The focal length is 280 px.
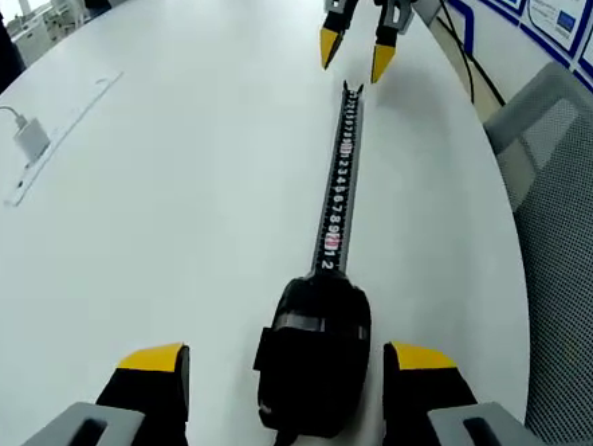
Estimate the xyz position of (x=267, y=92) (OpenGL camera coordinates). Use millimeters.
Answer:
(-37, 166, -333)

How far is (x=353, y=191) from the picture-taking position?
0.811ft

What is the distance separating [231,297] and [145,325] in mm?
71

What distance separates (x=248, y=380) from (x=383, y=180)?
208 millimetres

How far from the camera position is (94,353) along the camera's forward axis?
0.163 meters

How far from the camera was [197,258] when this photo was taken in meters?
0.213

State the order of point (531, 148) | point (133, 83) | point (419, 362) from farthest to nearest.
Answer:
point (133, 83) > point (531, 148) > point (419, 362)

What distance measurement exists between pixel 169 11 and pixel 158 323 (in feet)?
2.724

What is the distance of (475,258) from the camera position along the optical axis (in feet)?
0.721

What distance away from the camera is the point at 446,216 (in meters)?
0.242

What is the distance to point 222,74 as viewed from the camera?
1.177 feet

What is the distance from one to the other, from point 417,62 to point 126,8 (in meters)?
1.060

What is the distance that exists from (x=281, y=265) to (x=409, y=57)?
437 mm

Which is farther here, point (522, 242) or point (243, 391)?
point (522, 242)

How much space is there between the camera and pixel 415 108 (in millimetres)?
327

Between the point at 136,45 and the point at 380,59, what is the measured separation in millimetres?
520

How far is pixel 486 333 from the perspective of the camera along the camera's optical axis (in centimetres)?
18.6

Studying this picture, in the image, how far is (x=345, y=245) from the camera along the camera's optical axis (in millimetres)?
216

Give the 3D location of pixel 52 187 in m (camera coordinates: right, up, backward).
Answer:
(-0.294, 0.041, -0.247)

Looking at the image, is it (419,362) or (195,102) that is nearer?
(419,362)

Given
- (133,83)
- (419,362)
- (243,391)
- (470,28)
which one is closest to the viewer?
(419,362)

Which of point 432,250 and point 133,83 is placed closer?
point 432,250

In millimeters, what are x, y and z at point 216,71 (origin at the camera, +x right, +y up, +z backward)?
(-117, 221, -364)
